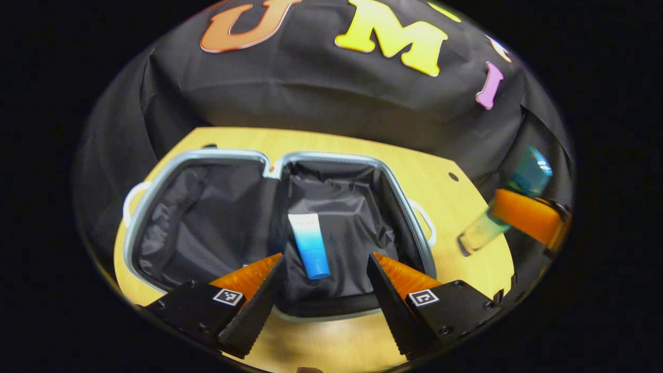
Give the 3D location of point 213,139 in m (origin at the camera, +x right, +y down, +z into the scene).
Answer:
(-0.361, -0.164, 0.400)

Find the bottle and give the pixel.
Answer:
(529, 173)

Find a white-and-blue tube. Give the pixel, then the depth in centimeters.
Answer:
(310, 245), 21.2 centimeters

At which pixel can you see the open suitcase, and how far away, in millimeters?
(207, 217), 194 millimeters

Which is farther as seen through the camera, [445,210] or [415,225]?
[445,210]

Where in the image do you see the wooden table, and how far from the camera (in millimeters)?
(362, 145), 521 millimeters

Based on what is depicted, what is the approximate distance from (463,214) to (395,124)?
15.24 inches

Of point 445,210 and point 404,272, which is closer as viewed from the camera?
point 404,272

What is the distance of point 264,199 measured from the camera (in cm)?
21.3

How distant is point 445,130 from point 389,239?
0.541 meters

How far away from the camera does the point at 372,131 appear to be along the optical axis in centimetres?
51.6

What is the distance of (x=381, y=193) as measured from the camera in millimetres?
314

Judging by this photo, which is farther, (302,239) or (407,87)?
(407,87)

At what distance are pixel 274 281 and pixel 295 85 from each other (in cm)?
49.0

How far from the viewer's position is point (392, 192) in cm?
28.4

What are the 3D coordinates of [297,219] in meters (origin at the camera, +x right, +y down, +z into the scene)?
(-0.051, 0.056, 0.242)

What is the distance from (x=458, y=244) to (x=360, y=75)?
56.1 cm

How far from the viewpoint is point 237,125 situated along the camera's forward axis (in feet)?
1.496

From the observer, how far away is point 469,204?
41.7cm

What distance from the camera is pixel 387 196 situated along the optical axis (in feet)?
0.968

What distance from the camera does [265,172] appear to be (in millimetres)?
255
